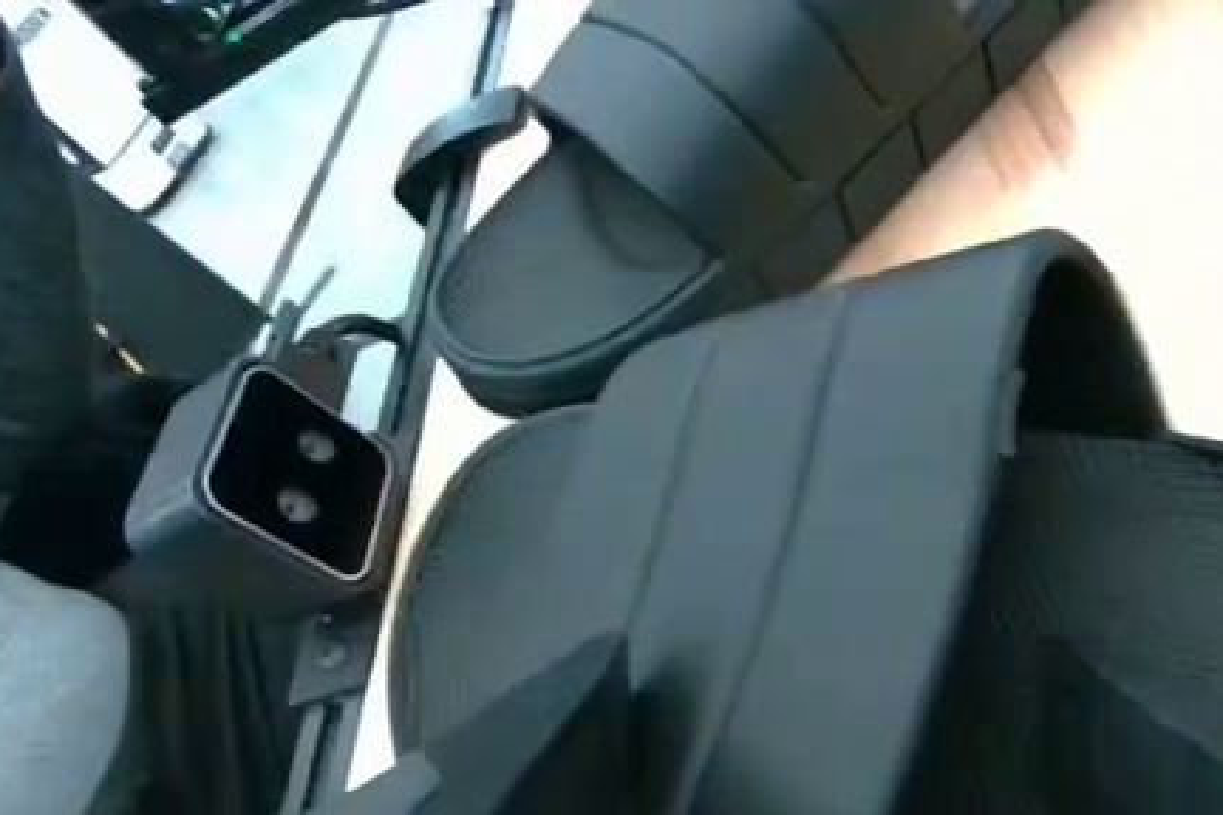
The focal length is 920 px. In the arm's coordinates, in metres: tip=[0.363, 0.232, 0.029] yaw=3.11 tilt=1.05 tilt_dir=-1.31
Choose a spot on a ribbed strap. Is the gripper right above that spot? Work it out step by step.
Ribbed strap: at (884, 482)
Going straight down, the gripper lands at: (836, 664)
Error right in the picture ~ 0.014 m
Error up in the picture ~ 0.008 m
Picture right, in the arm's axes = (cos(yaw), sin(yaw)) = (cos(3.11), sin(3.11)) = (-1.000, 0.032)
Picture up, in the arm's axes = (-sin(yaw), cos(yaw)) = (-0.032, -1.000)
Move = error right * picture right + error up * picture up = 0.014 * (-1.000, 0.032) + 0.008 * (-0.032, -1.000) = (-0.014, -0.008) m
New position = tip + move = (0.363, 0.232) + (-0.014, -0.008) = (0.349, 0.224) m
Distance to move = sqrt((-0.014)**2 + (-0.008)**2) = 0.016 m
Lined up (within 0.02 m)? 0.016 < 0.02, so yes
